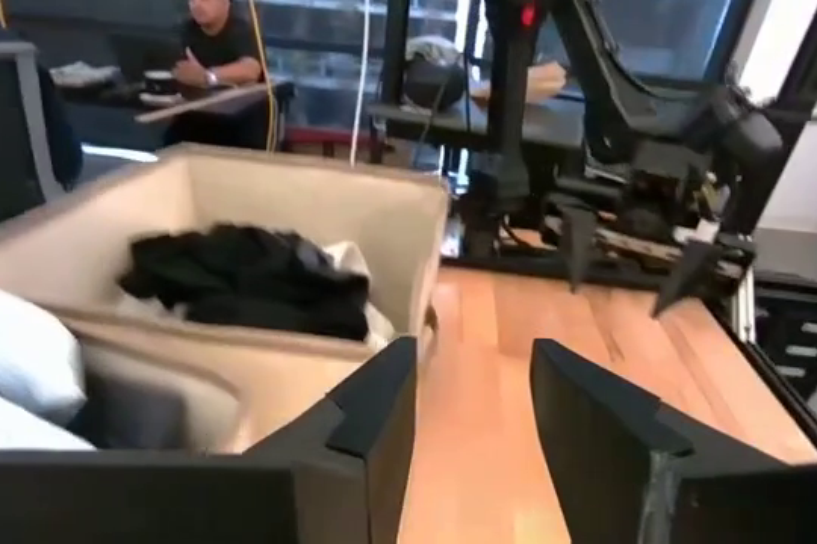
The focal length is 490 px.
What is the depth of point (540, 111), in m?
1.155
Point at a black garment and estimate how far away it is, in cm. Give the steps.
Position in the image: (251, 278)
Opposite edges: (134, 264), (368, 290)
Size in the image = √((368 - 134)² + (290 - 264)²) = 235 px
Physical size ≈ 18.0 cm
Distance = focal length × physical size / size in the image = 490 × 18.0 / 235 = 37.5 cm
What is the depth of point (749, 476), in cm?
4.3
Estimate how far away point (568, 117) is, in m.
1.134
